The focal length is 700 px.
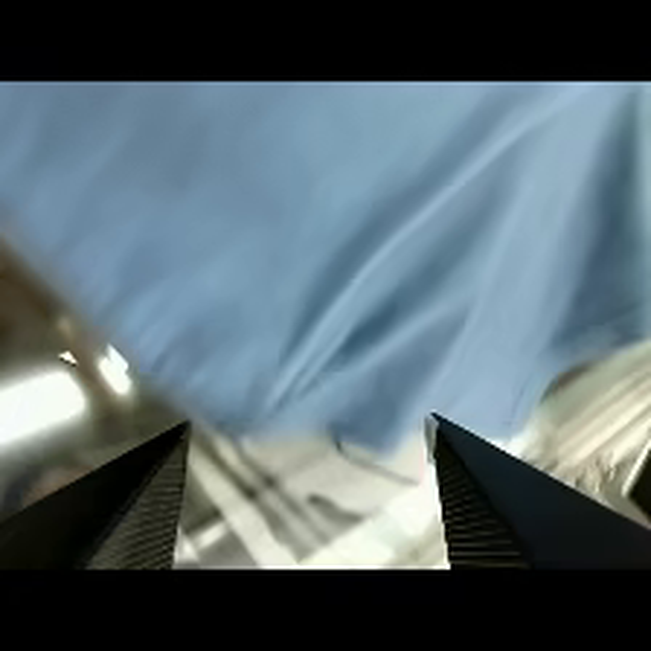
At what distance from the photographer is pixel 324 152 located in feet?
0.638

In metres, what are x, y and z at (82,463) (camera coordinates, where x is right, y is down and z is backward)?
(-0.063, 0.036, -0.200)

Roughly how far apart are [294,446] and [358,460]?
0.162 ft

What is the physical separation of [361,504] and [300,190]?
0.185m

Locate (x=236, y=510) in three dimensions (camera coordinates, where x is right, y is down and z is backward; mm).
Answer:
(-26, 66, -267)

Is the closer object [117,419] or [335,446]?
[117,419]

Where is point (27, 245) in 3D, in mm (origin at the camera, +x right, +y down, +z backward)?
(-62, -20, -156)

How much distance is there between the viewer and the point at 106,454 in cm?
20.5

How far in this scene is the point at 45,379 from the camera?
0.177 meters

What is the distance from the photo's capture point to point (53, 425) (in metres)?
0.186

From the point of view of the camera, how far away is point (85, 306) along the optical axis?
17.3 centimetres

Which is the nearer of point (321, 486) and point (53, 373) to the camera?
point (53, 373)

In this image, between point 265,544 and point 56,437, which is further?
point 265,544

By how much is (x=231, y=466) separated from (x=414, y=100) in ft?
0.449

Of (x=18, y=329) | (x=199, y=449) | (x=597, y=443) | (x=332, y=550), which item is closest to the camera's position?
(x=18, y=329)

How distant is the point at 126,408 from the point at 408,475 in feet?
0.612

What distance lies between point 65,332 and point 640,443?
488 mm

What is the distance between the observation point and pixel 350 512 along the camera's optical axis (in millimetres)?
330

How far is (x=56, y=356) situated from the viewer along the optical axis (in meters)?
0.175

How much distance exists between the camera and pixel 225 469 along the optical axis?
0.248 metres

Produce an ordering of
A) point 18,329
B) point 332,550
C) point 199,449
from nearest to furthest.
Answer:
point 18,329, point 199,449, point 332,550

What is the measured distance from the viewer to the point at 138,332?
0.188m

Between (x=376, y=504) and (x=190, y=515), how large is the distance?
0.401 feet
